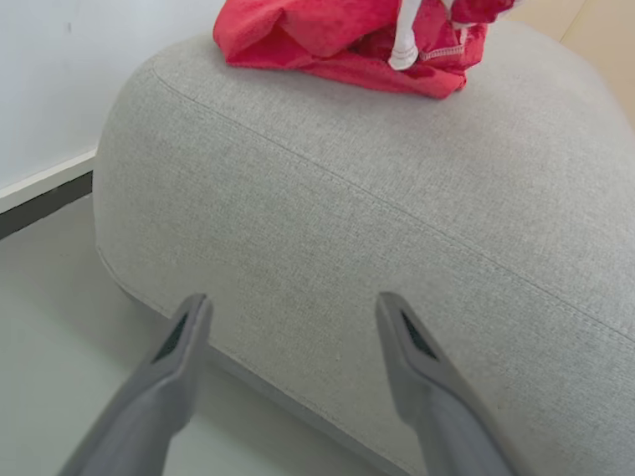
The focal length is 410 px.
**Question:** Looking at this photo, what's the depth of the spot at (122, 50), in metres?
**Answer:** ~0.587 metres.

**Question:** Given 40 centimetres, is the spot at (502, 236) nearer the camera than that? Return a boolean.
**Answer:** True

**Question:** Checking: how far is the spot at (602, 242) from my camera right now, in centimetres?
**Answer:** ~31.3 centimetres.

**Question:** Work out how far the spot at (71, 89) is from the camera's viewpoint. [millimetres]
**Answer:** ~537 millimetres.

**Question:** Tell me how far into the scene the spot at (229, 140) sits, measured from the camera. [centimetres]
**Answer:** ~31.3 centimetres.

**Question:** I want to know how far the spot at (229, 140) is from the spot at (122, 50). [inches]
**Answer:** ~15.8 inches.

